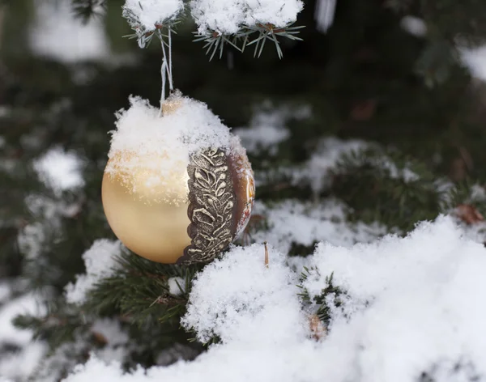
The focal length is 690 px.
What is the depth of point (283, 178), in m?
0.495
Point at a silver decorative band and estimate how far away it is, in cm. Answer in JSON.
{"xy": [209, 206], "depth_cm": 35.4}
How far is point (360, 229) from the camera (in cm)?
43.5
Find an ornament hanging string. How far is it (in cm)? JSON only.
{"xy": [166, 68], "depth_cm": 35.9}
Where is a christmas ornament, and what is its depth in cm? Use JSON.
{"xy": [176, 183], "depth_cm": 34.8}
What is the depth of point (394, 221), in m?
0.433
